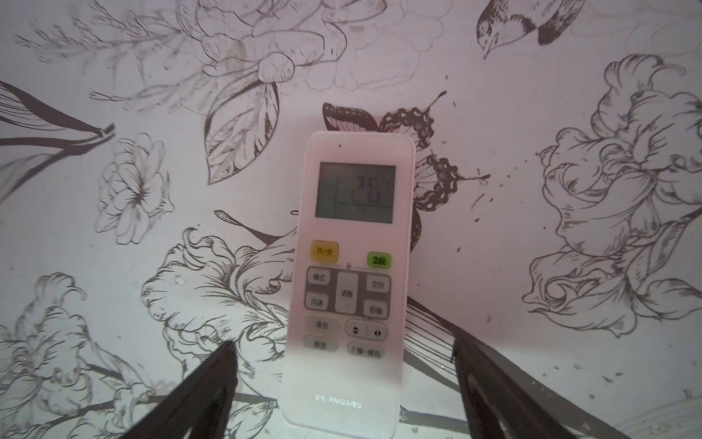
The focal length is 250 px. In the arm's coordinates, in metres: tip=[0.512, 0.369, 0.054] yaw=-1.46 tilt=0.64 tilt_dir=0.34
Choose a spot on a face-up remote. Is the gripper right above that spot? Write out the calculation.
Face-up remote: at (342, 361)
Where the gripper would land: (349, 337)
Gap right in the picture ≈ -0.004 m
Gap up in the picture ≈ -0.011 m
Picture right, in the arm's axes = (cos(yaw), sin(yaw)) = (cos(-1.46), sin(-1.46)) = (0.111, -0.994)
Picture up, in the arm's axes = (-sin(yaw), cos(yaw)) = (0.994, 0.111)
Move = gap right * picture right + gap up * picture up = -0.004 * (0.111, -0.994) + (-0.011) * (0.994, 0.111) = (-0.011, 0.003) m
Target = tip + move = (0.512, 0.369) + (-0.011, 0.003) = (0.501, 0.372) m
Length of the move = sqrt((-0.011)^2 + 0.003^2) = 0.011 m
Lined up (within 0.02 m)? 0.011 < 0.02, so yes
